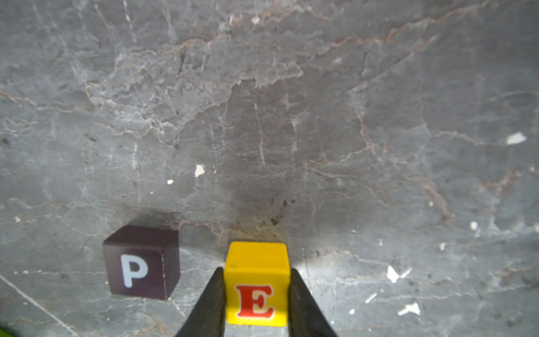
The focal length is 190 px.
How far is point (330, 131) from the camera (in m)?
0.083
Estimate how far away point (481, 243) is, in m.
0.091
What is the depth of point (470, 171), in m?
0.083
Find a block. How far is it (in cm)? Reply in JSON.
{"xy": [141, 250], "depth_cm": 8.8}
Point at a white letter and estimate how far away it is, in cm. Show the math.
Pixel: (126, 257)
Endpoints: (122, 271), (148, 267)
Apparent size = √((148 − 122)² + (271 − 267)²) = 26 px
True size ≈ 1.3 cm
Depth = focal length × true size / apparent size = 190 × 1.3 / 26 = 9.5 cm
